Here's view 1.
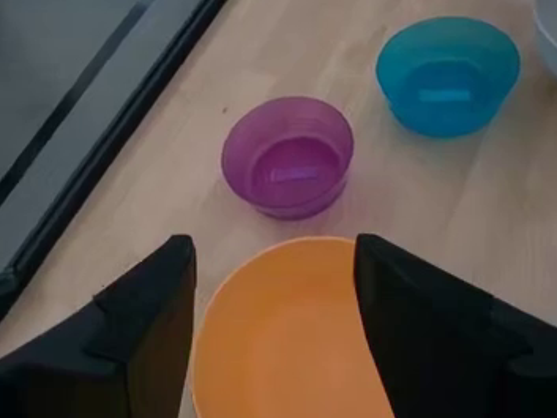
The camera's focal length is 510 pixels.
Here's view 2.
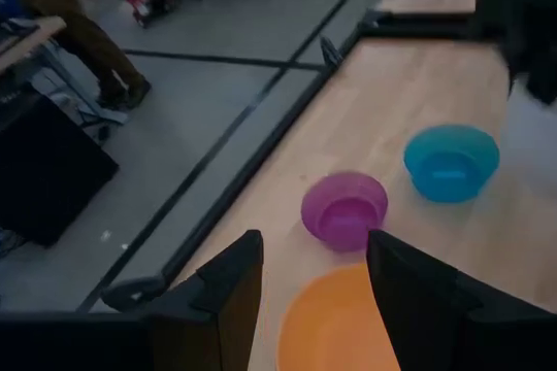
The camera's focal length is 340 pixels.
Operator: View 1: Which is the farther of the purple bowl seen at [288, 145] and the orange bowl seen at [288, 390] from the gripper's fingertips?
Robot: The purple bowl.
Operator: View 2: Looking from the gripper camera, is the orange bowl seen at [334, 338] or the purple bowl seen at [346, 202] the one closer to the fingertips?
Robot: The orange bowl.
